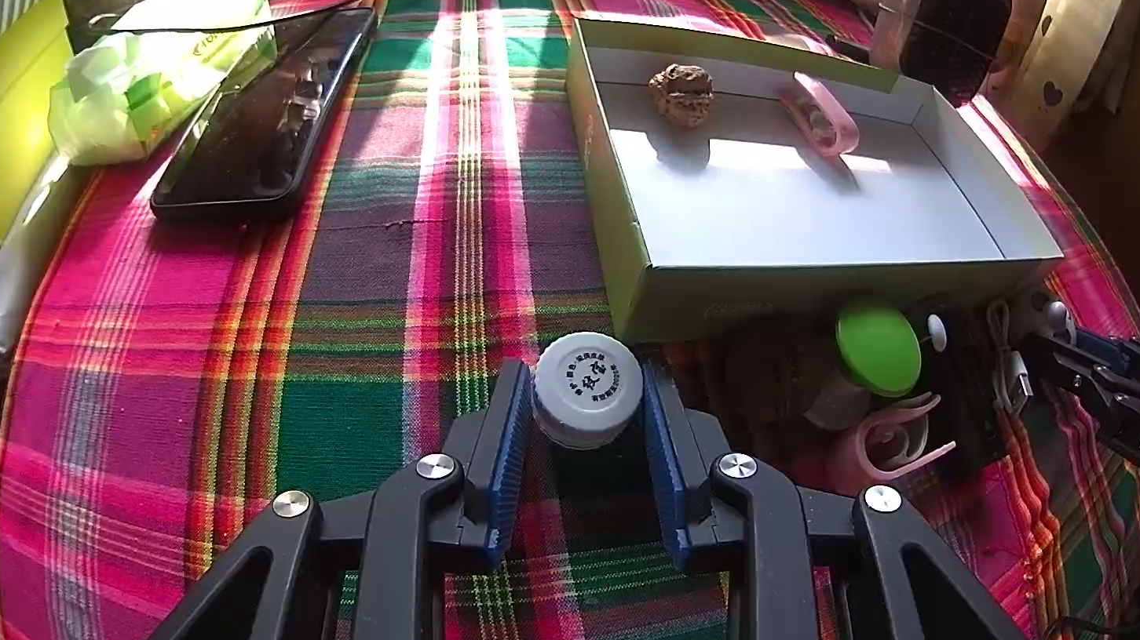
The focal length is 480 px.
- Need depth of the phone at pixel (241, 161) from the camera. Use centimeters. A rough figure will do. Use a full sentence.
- Looking through the camera, the phone at pixel (241, 161) is about 16 cm away.
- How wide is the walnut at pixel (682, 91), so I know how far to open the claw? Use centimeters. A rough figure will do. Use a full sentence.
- In reality, the walnut at pixel (682, 91) is 3 cm wide.
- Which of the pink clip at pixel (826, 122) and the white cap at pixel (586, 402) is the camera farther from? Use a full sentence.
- Of the two, the pink clip at pixel (826, 122) and the white cap at pixel (586, 402), the farther is the pink clip.
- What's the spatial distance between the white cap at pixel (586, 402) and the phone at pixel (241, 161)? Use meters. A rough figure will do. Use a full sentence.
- The estimated distance from the phone at pixel (241, 161) to the white cap at pixel (586, 402) is 0.17 m.
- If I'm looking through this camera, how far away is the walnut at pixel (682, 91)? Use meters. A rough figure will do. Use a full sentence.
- The walnut at pixel (682, 91) appears at a camera distance of 0.20 m.
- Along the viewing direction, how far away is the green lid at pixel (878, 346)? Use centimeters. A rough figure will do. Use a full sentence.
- The green lid at pixel (878, 346) has a depth from the camera of 12 cm.
